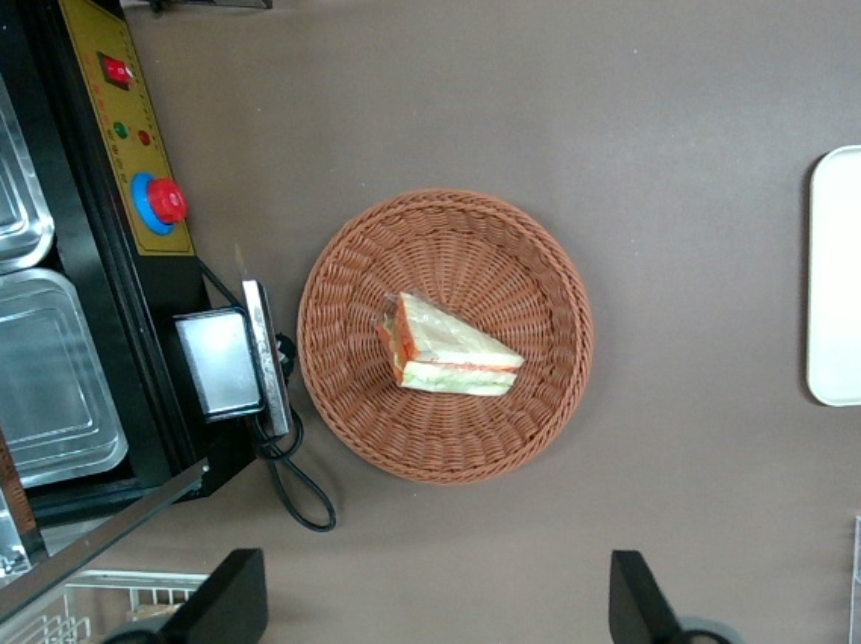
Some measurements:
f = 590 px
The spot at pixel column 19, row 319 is 104 millimetres above the table.
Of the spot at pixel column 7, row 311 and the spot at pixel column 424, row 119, the spot at pixel column 7, row 311 is higher.
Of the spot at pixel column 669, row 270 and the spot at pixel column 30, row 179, the spot at pixel column 30, row 179 is higher.
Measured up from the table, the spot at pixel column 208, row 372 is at 58 millimetres.
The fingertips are 475 millimetres off the table.
